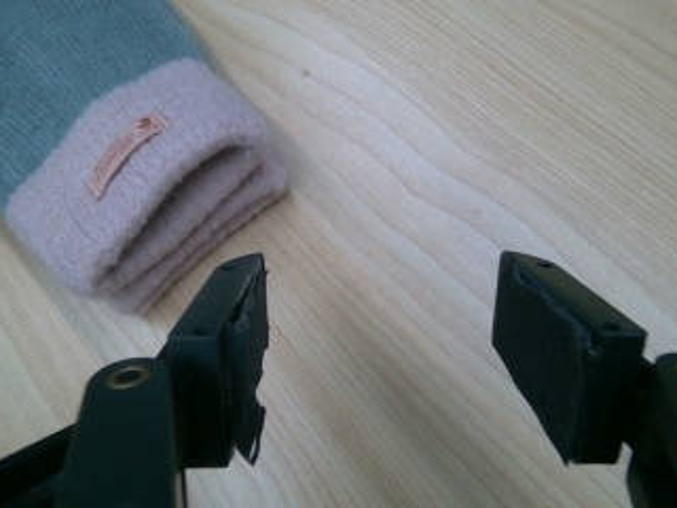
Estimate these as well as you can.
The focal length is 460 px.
[request] Is the pink cuff at <149, 200> nearer than 7.6 in to the camera or not? Answer in JSON.
[reply] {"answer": true}
[request] Estimate the distance that separates point <187, 398> and the pink cuff at <149, 200>. Answer in inches. Answer in JSON.
[reply] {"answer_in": 3.1}
[request] How do point <244, 238> and point <216, 132> compare, which is closer to the camera? Answer in JSON.
[reply] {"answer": "point <216, 132>"}
[request] Quick check: how far is point <297, 252> from point <403, 365>? Answer in inches. Answer in JSON.
[reply] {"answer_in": 2.1}
[request] From the camera's point of view, is point <297, 252> or point <81, 293> farther away? Answer in JSON.
[reply] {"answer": "point <297, 252>"}
